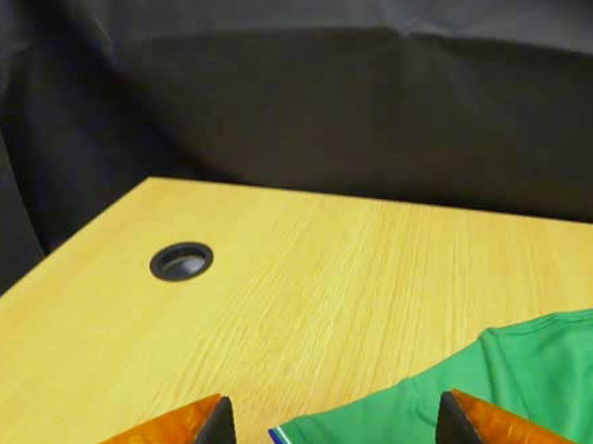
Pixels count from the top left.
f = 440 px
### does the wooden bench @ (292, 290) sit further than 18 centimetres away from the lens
yes

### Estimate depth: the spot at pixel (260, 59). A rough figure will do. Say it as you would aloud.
forty centimetres

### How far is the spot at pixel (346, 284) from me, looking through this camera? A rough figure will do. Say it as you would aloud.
thirty-two centimetres

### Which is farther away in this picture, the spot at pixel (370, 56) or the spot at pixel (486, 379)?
the spot at pixel (370, 56)

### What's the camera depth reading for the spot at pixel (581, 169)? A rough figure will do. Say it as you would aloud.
thirty-four centimetres

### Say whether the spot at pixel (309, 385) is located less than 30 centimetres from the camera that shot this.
yes

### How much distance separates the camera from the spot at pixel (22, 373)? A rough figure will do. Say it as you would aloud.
twenty-four centimetres

